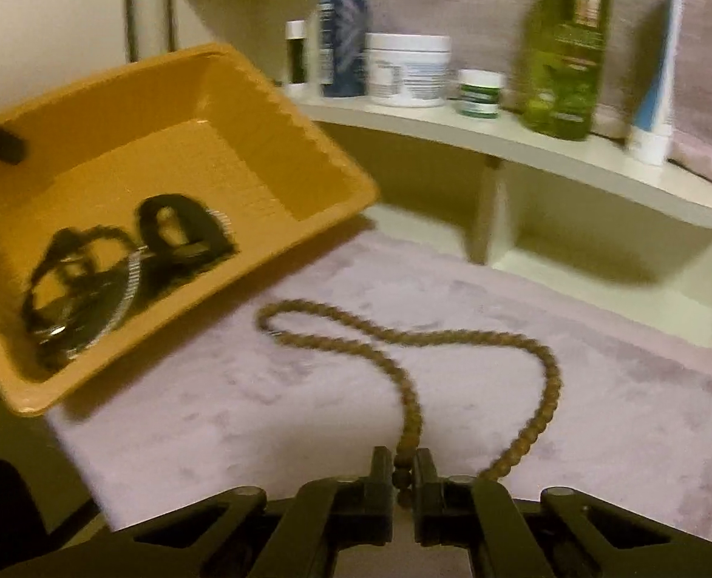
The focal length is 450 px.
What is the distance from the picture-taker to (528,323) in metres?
0.264

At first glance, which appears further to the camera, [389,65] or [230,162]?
[230,162]

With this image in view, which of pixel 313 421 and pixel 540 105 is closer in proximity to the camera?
pixel 313 421

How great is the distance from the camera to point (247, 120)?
358mm

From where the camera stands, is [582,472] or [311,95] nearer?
[582,472]

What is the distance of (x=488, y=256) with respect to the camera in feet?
1.027

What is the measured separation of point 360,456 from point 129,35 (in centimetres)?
64.6

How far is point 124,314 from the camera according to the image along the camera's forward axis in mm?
228

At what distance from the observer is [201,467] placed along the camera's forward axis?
0.189m

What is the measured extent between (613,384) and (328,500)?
0.203 metres

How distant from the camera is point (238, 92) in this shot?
0.353 m

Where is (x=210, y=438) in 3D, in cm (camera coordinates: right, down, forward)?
(-7.1, 7.0, 20.2)

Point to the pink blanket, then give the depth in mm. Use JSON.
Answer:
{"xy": [584, 392], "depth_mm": 216}

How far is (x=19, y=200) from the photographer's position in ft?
0.895

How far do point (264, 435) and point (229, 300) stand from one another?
10.9 cm

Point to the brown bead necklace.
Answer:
(410, 409)

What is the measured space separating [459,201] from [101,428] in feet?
1.093

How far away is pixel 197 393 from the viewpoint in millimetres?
223

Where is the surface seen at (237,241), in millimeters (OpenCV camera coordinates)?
(-89, -38, 336)
